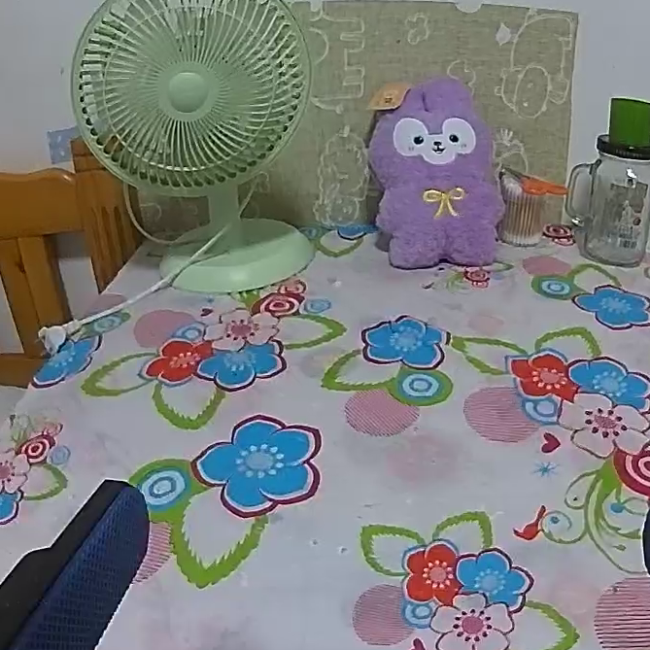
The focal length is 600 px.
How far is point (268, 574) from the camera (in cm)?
29.7
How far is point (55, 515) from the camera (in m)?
0.321
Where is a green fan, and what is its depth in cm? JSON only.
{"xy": [193, 59], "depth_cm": 44.7}
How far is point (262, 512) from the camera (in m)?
0.337
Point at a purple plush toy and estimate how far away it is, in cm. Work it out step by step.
Position in the image: (431, 152)
Edges: (380, 181), (492, 167)
Size in pixels = √((492 − 380)² + (181 − 167)²) = 113 px
Real size ≈ 12.4 cm
Distance from the camera = focal length × real size ÷ size in pixels = 600 × 12.4 ÷ 113 = 65.8 cm
